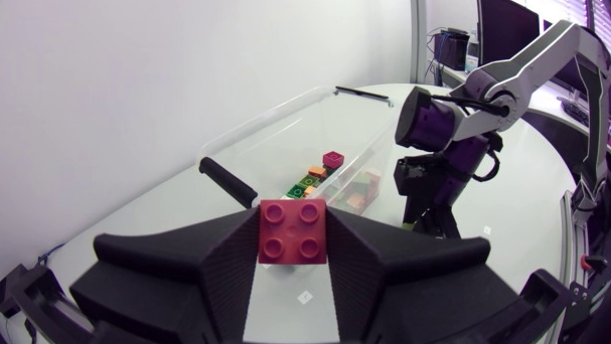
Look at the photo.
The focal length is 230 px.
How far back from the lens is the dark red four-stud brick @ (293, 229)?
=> In this image, the depth of the dark red four-stud brick @ (293, 229) is roughly 3.9 inches.
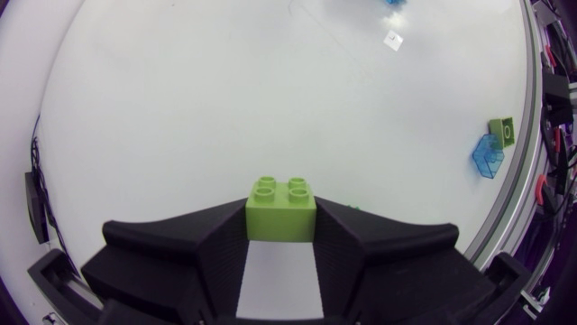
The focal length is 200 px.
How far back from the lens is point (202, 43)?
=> In this image, the depth of point (202, 43) is roughly 6.7 inches.
